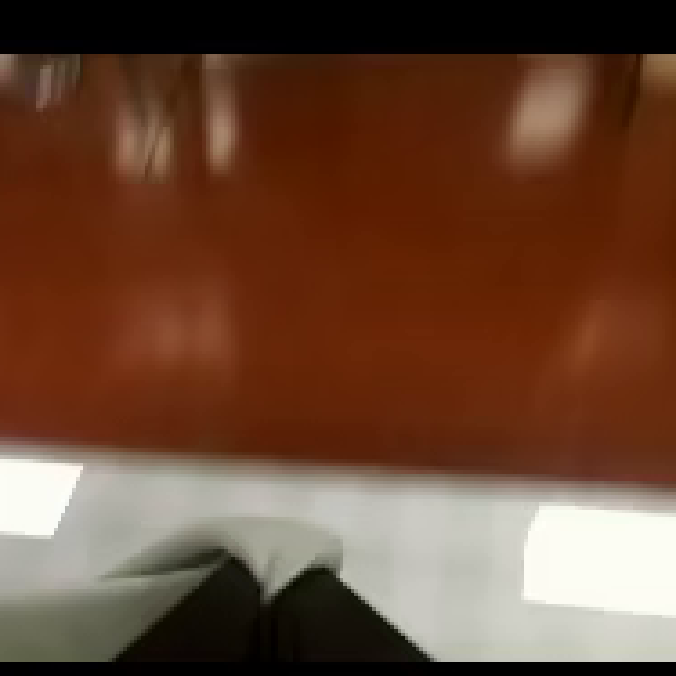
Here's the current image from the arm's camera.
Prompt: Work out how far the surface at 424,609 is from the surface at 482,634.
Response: Roughly 0.047 m.

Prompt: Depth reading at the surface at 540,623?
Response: Somewhere near 0.639 m.

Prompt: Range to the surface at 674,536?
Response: 0.677 m from the camera.

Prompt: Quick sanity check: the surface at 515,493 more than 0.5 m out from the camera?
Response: Yes

